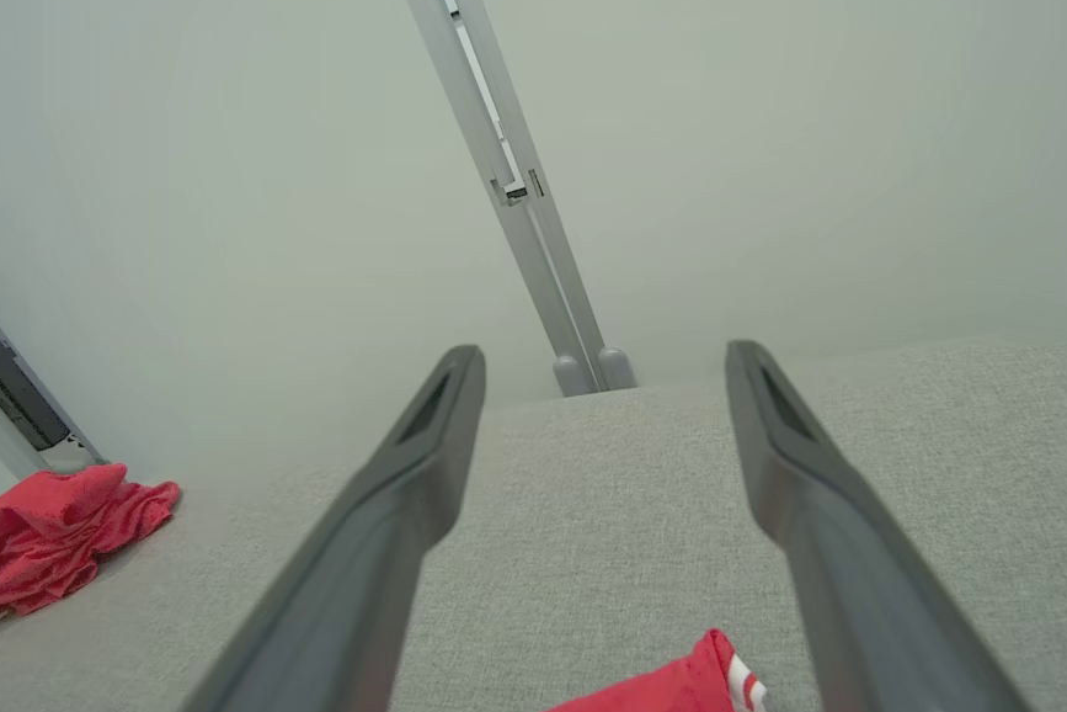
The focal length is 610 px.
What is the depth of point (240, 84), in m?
0.771
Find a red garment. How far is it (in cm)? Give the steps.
Location: (10, 548)
Opposite edges: (16, 484), (63, 595)
Size in pixels = sqrt((63 - 16)**2 + (595 - 484)**2) = 121 px
True size ~ 10.0 cm
Distance from the camera = focal length * true size / size in pixels = 610 * 10.0 / 121 = 50.4 cm
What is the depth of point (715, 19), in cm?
62.9
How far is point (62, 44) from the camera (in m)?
0.791
